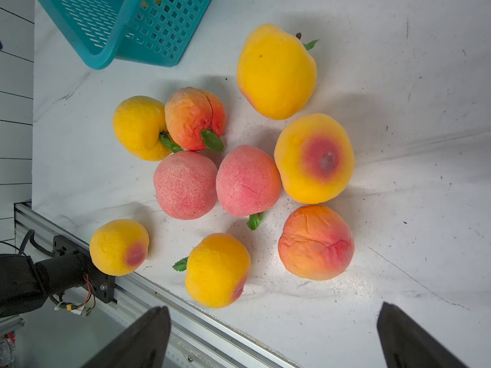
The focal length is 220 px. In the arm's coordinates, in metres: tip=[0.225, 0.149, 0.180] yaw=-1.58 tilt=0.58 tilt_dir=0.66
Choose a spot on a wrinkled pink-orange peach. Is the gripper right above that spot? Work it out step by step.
Wrinkled pink-orange peach: at (248, 185)
Where the gripper would land: (316, 256)
Error right in the picture ≈ -0.068 m
Error up in the picture ≈ 0.055 m
Picture right, in the arm's axes = (cos(yaw), sin(yaw)) = (cos(-1.58), sin(-1.58)) = (-0.009, -1.000)
Picture up, in the arm's axes = (-sin(yaw), cos(yaw)) = (1.000, -0.009)
Move = error right * picture right + error up * picture up = -0.068 * (-0.009, -1.000) + 0.055 * (1.000, -0.009) = (0.056, 0.068) m
Goal = tip + move = (0.225, 0.149) + (0.056, 0.068) = (0.281, 0.217) m
Length of the move = sqrt(0.056^2 + 0.068^2) = 0.088 m
Lined up (within 0.02 m)? 0.088 >= 0.02, so no
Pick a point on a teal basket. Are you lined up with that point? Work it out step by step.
Teal basket: at (132, 30)
Where the gripper would land: (316, 256)
Error right in the picture ≈ -0.187 m
Error up in the picture ≈ 0.205 m
Picture right, in the arm's axes = (cos(yaw), sin(yaw)) = (cos(-1.58), sin(-1.58)) = (-0.009, -1.000)
Picture up, in the arm's axes = (-sin(yaw), cos(yaw)) = (1.000, -0.009)
Move = error right * picture right + error up * picture up = -0.187 * (-0.009, -1.000) + 0.205 * (1.000, -0.009) = (0.207, 0.185) m
Goal = tip + move = (0.225, 0.149) + (0.207, 0.185) = (0.432, 0.334) m
Length of the move = sqrt(0.207^2 + 0.185^2) = 0.278 m
Lined up (within 0.02 m)? 0.278 >= 0.02, so no
